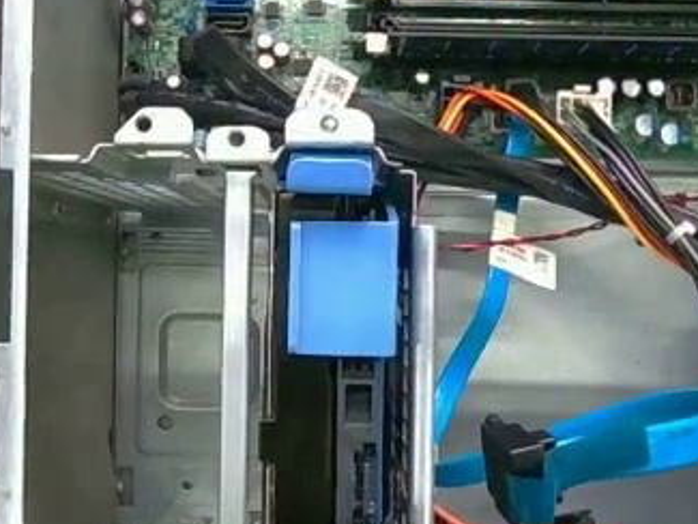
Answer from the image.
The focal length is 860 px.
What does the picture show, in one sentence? It shows the inside of a desktop-style computer, with a metal bay, blue plastic parts, a green circuit board and several cables.
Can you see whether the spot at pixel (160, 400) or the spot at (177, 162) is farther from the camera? the spot at pixel (160, 400)
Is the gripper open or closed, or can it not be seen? No gripper clearly visible
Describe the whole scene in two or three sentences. The view looks into an open computer case, with a green circuit board along the top and a metal frame on the left. Blue plastic parts sit in a slot of the frame near the middle. Black, orange and blue cables run across the right side.
